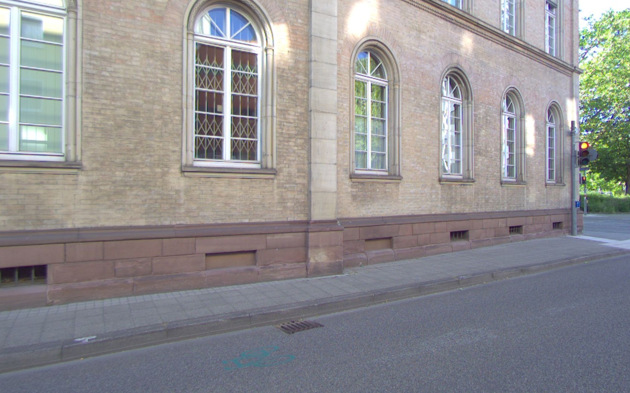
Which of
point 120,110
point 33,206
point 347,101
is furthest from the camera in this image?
point 347,101

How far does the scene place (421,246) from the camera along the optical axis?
9140 millimetres

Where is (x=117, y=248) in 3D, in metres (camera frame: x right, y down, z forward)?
(-2.75, 0.69, 5.43)

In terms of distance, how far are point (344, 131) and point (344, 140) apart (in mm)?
166

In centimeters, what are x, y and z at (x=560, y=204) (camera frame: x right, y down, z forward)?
(898, 27, 1430)

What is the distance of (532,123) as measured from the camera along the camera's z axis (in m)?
12.9

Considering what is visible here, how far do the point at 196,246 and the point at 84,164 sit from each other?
1.90 meters

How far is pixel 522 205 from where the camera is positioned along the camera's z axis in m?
12.5

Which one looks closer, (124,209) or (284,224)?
(124,209)

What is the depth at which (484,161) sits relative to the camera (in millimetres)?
11033

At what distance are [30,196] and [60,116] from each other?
111cm

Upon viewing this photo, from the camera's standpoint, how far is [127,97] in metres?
5.55

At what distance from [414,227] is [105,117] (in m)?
6.59

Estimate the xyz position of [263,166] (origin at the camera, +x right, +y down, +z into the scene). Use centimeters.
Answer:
(-88, -49, 658)

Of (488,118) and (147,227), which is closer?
(147,227)

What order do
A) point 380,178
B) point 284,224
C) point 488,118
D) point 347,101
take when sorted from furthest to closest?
point 488,118
point 380,178
point 347,101
point 284,224

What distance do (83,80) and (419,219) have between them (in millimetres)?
7124

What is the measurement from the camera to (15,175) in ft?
16.2

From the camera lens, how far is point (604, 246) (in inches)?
424

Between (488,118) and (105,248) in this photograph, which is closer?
(105,248)

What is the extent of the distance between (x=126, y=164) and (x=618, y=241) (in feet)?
45.8

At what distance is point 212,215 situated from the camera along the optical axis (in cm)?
614

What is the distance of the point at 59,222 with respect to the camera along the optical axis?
517 cm
